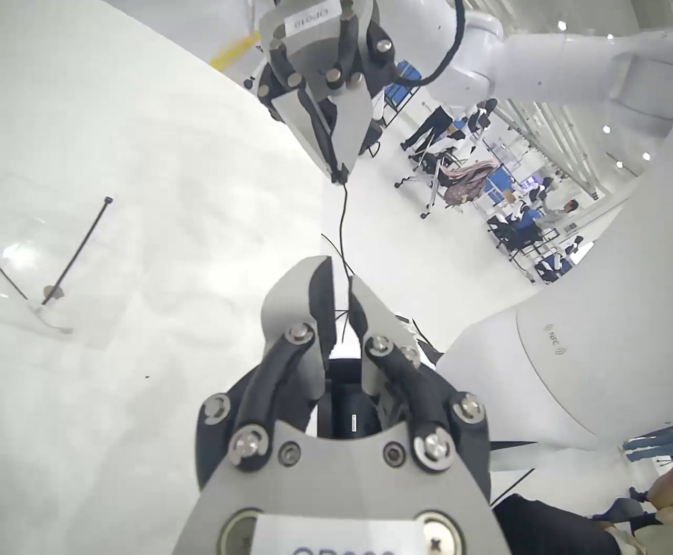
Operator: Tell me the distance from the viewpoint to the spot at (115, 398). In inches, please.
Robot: 6.6
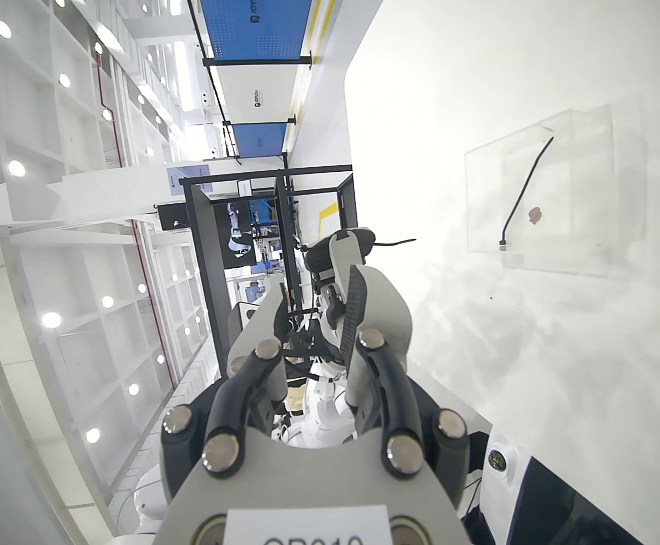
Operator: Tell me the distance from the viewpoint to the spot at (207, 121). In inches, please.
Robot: 184.9
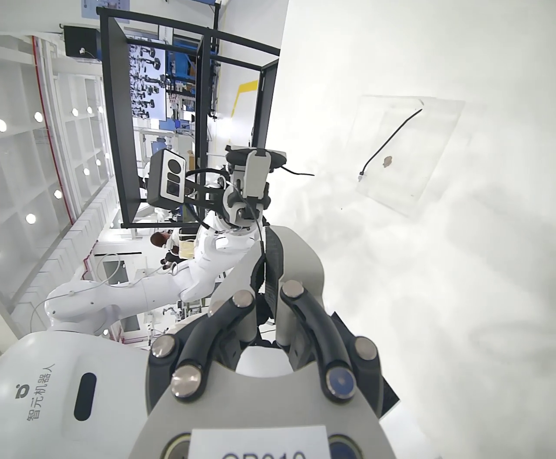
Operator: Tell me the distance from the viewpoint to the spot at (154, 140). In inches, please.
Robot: 159.0
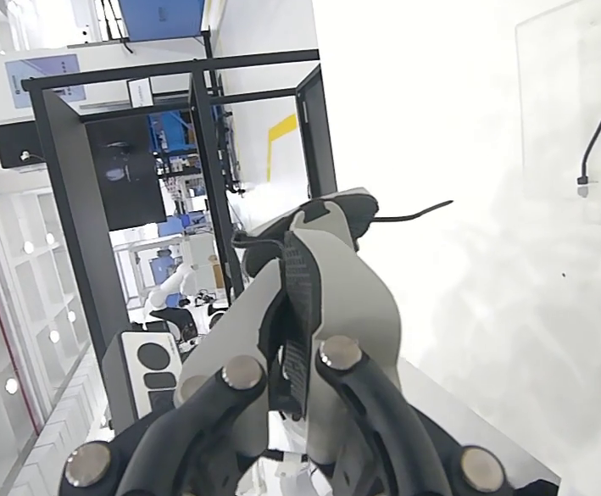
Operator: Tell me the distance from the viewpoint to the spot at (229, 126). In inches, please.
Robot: 180.3
